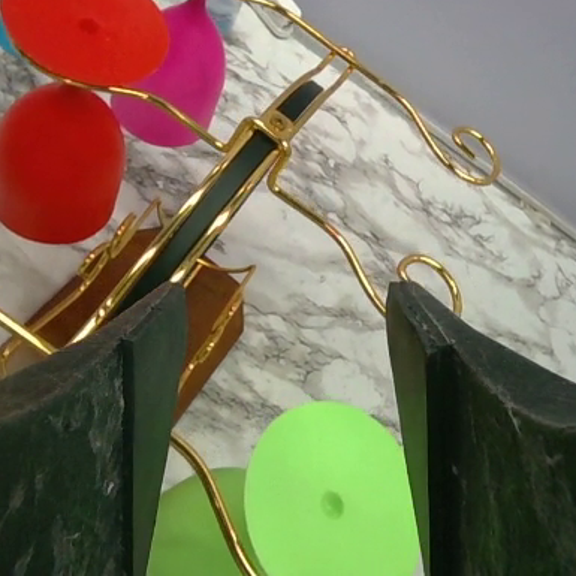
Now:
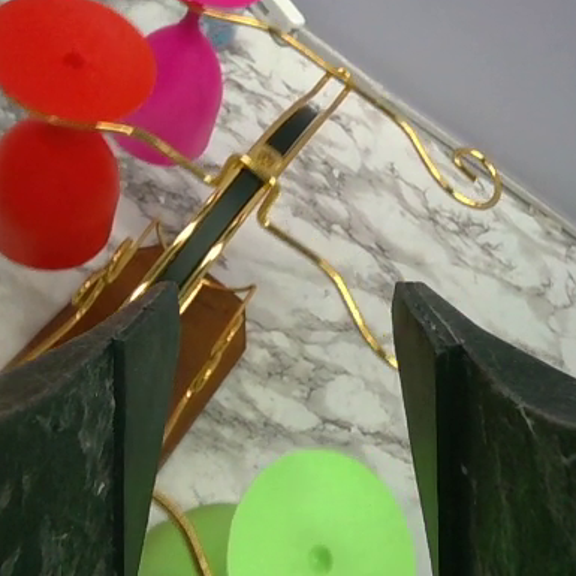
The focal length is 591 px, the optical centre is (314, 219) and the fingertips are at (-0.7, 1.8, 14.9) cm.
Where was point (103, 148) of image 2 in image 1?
[111, 122]
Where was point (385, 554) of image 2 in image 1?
[393, 500]
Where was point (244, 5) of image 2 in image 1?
out of view
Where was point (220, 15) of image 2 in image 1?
out of view
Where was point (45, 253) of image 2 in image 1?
[49, 226]
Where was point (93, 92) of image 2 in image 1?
[108, 56]
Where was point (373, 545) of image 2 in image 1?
[381, 490]
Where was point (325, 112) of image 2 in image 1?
[329, 88]
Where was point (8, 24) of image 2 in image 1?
out of view
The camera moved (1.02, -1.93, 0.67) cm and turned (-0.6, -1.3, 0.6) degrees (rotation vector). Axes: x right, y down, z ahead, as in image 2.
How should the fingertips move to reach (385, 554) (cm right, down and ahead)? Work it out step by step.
Same point in image 1: (393, 500)
Lens distortion: small
With the camera's turn undone = (393, 500) rotated by (0.6, 1.3, -0.6) degrees = (409, 492)
Parallax in y = 492 - 554 = -62 px
Pixels from centre = 492 - 219 = 273 px
Depth = (focal length * move down - pixels from centre * move ahead) / parallax = (591 * (-1.93) - 273 * 0.67) / (-62) = (-1140.63 - 182.91) / (-62) = -1323.54 / (-62) = 21.3 cm
Right of the camera = (x - centre x) * depth / focal length = (385 - 314) * 21.3 / 591 = 2.6 cm
Down from the camera = (y - centre y) * depth / focal length = (554 - 219) * 21.3 / 591 = 12.1 cm
Offset = (right, down, depth) - fingertips = (2.6, 12.1, 21.3) - (-0.7, 1.8, 14.9) = (3.3, 10.3, 6.4) cm
Would the fingertips close on that exact spot? no
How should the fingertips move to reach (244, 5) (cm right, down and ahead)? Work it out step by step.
Same point in image 1: out of view, so can't triangulate
Depth ≈ 34.6 cm
Right of the camera = (x - centre x) * depth / focal length = (244 - 314) * 34.6 / 591 = -4.1 cm
Down from the camera = (y - centre y) * depth / focal length = (5 - 219) * 34.6 / 591 = -12.5 cm
Offset = (right, down, depth) - fingertips = (-4.1, -12.5, 34.6) - (-0.7, 1.8, 14.9) = (-3.4, -14.3, 19.7) cm
Would the fingertips close on that exact spot? no
